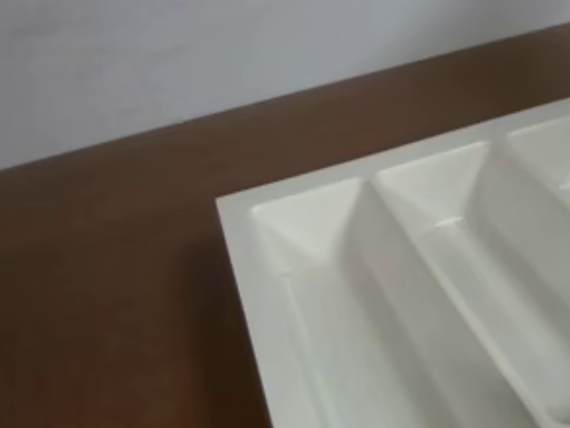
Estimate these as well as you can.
Query: Give me the range from the camera to the point at (108, 26).
a. 32.0 cm
b. 56.4 cm
Result: b.
Query: How far does the camera sit from the point at (127, 360)?
a. 23.9 cm
b. 35.5 cm
c. 52.7 cm
d. 16.1 cm
Result: b.
Query: Tell me the distance from the viewpoint to the point at (551, 190).
a. 68.4 cm
b. 32.9 cm
c. 15.9 cm
Result: b.
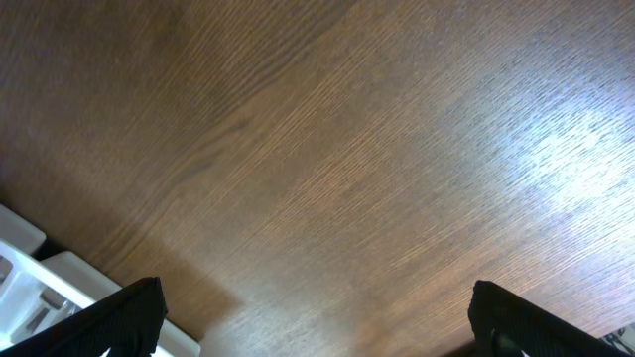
Query: Give me the range from the camera to the point at (87, 273).
a. 52.4 cm
b. 33.0 cm
c. 20.8 cm
Result: b.
Query: How far does the camera sit from the point at (227, 29)?
a. 63.4 cm
b. 14.3 cm
c. 23.4 cm
d. 38.5 cm
Result: c.
Query: Tell me the distance from the viewpoint to the point at (192, 259).
a. 32.2 cm
b. 19.0 cm
Result: a.
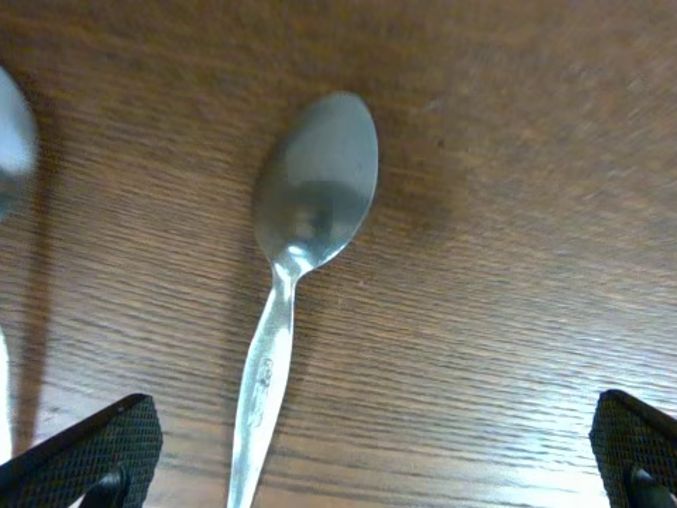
Query: Give me the range from the camera to the point at (248, 302).
a. 12.9 cm
b. 42.5 cm
c. 23.4 cm
Result: a.
Query: How far does the camera sit from the point at (40, 438)?
a. 24.6 cm
b. 14.1 cm
Result: b.
Query: Tell me the distance from the viewpoint to the point at (288, 199).
a. 1.5 cm
b. 3.0 cm
c. 5.8 cm
d. 11.5 cm
Result: d.
